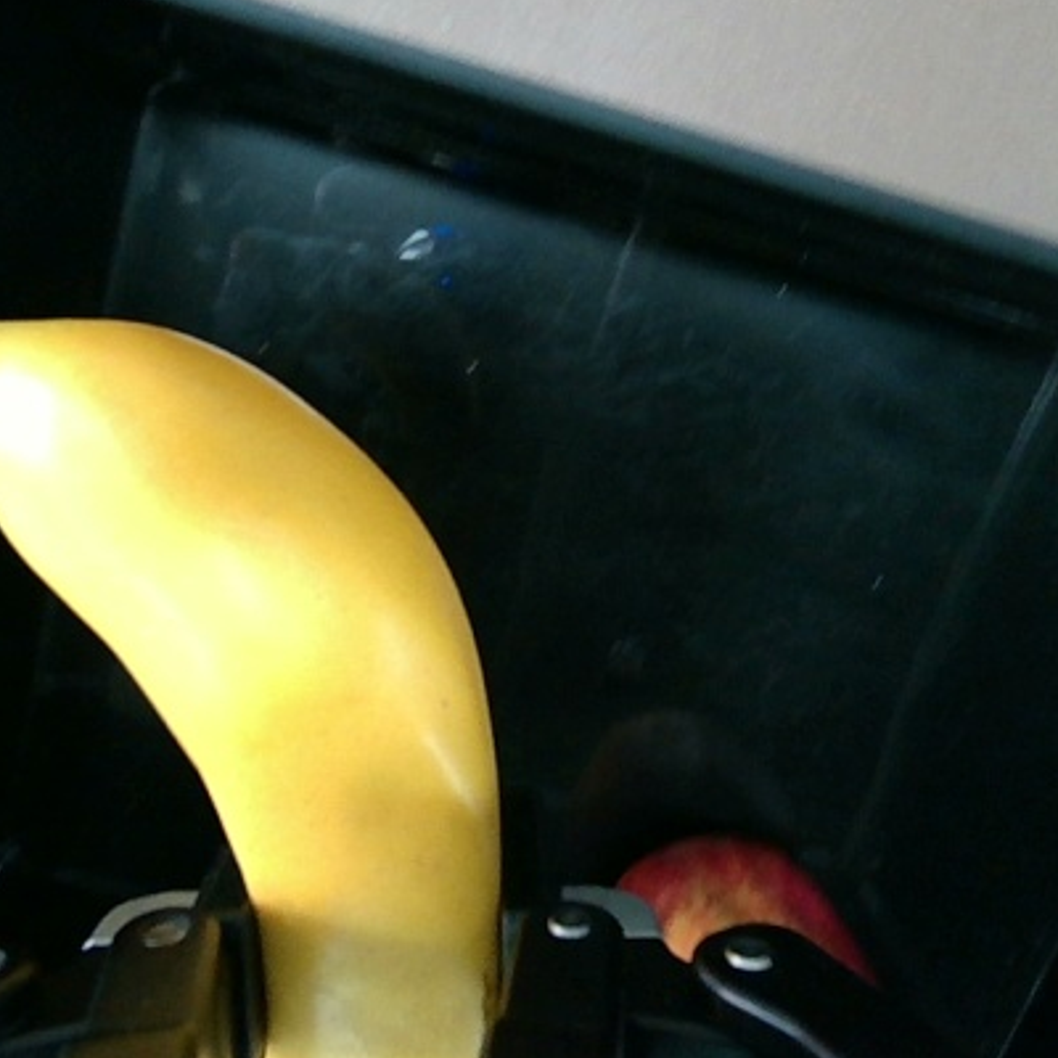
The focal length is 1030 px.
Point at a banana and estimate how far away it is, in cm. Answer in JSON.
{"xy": [226, 540], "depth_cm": 11.1}
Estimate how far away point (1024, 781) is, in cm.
28.0
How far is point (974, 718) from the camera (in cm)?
27.5
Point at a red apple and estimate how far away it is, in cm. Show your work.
Position in the image: (702, 884)
Edge pixels: (619, 886), (837, 914)
Size in pixels = √((837 - 619)² + (914 - 886)²) = 220 px
Real size ≈ 5.5 cm
Depth = focal length · real size / size in pixels = 1030 · 5.5 / 220 = 25.8 cm
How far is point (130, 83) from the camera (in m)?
0.226
